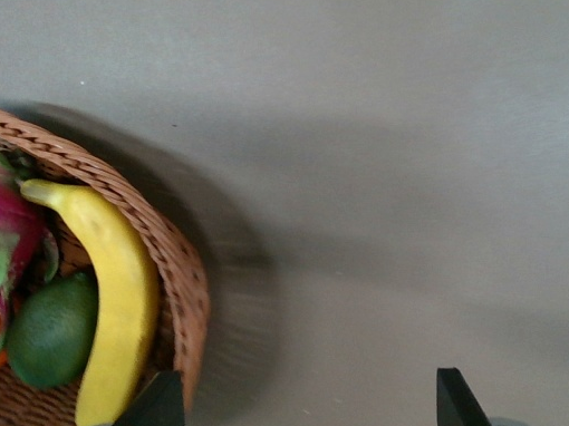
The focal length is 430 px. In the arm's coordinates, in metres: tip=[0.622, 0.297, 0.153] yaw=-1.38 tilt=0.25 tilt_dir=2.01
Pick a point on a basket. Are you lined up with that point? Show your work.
Basket: pixel (31, 417)
Spot straight below the gripper: (371, 268)
Error right in the image ~ -0.266 m
Error up in the image ~ -0.124 m
Image right, in the arm's axes = (cos(yaw), sin(yaw)) = (cos(-1.38), sin(-1.38)) = (0.190, -0.982)
Image up, in the arm's axes = (-sin(yaw), cos(yaw)) = (0.982, 0.190)
Move = error right * image right + error up * image up = -0.266 * (0.190, -0.982) + (-0.124) * (0.982, 0.190) = (-0.172, 0.238) m
New position = tip + move = (0.622, 0.297) + (-0.172, 0.238) = (0.450, 0.535) m
Distance to move = sqrt((-0.172)**2 + 0.238**2) = 0.294 m
Lined up (within 0.02 m)? 0.294 >= 0.02, so no
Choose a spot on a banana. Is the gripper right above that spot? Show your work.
Banana: pixel (128, 287)
Spot straight below the gripper: (371, 268)
Error right in the image ~ -0.157 m
Error up in the image ~ -0.005 m
Image right, in the arm's axes = (cos(yaw), sin(yaw)) = (cos(-1.38), sin(-1.38)) = (0.190, -0.982)
Image up, in the arm's axes = (-sin(yaw), cos(yaw)) = (0.982, 0.190)
Move = error right * image right + error up * image up = -0.157 * (0.190, -0.982) + (-0.005) * (0.982, 0.190) = (-0.035, 0.153) m
New position = tip + move = (0.622, 0.297) + (-0.035, 0.153) = (0.587, 0.450) m
Distance to move = sqrt((-0.035)**2 + 0.153**2) = 0.157 m
Lined up (within 0.02 m)? 0.157 >= 0.02, so no
